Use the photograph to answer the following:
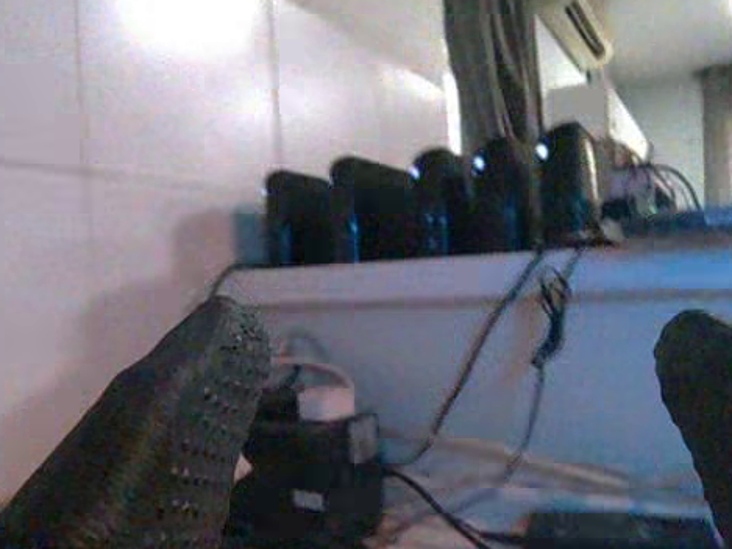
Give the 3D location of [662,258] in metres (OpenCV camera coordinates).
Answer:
(0.217, -0.012, 0.447)

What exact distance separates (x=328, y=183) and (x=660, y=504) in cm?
46.9

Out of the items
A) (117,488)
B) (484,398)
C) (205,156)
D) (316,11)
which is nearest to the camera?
(117,488)

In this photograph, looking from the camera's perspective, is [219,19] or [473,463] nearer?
[473,463]

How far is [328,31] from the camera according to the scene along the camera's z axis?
94.4cm

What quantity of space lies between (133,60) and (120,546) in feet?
2.17

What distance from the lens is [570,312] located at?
19.52 inches

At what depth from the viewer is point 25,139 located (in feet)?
1.79

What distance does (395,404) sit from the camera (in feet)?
1.91

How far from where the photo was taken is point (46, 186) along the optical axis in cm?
55.9

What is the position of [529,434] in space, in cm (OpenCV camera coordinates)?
(13.7, 13.4, 51.5)

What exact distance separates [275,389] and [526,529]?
24.9 cm

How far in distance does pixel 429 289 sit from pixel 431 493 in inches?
7.11

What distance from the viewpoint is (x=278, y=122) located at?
0.83 meters

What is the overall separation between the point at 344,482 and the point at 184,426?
46.0 cm

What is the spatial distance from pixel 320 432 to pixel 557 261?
23.3cm

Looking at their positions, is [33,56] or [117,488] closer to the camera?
[117,488]

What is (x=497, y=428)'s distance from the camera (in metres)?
0.53

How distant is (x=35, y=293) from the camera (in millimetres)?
545

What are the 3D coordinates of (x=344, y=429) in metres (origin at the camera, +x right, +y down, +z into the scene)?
(-0.017, 0.129, 0.522)

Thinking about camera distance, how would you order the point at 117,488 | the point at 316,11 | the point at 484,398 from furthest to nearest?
1. the point at 316,11
2. the point at 484,398
3. the point at 117,488

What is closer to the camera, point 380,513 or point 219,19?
point 380,513

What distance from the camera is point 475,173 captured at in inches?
23.96
